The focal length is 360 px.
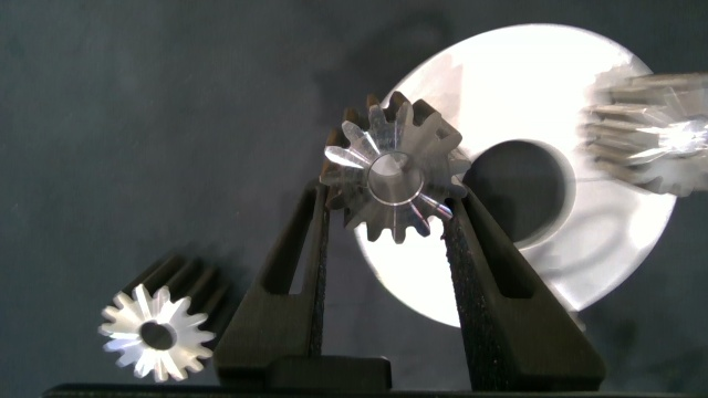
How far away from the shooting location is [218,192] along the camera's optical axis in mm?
167

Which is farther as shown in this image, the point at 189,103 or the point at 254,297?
the point at 189,103

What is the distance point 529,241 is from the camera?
16.8 centimetres

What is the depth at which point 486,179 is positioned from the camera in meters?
0.162

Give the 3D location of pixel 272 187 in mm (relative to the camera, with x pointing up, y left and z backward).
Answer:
(5, 37, -166)

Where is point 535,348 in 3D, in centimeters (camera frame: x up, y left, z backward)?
(-2.8, -3.4, -6.7)

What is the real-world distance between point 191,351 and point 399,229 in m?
0.115

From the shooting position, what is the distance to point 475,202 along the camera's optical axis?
105 millimetres

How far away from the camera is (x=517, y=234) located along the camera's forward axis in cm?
16.9

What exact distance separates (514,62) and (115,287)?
0.216m

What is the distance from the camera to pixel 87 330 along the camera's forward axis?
0.630 ft

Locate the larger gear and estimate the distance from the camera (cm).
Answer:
(157, 331), 15.5 cm

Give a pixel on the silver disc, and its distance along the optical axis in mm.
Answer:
(620, 221), 161 mm

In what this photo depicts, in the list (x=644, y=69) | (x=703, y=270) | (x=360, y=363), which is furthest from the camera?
(x=703, y=270)

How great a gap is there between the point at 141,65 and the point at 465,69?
13.5 cm

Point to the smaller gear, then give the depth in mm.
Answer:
(389, 176), 104 mm

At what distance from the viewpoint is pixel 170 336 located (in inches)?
6.12

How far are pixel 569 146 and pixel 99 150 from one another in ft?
0.682

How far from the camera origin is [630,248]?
165mm

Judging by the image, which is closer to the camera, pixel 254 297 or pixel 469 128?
pixel 254 297
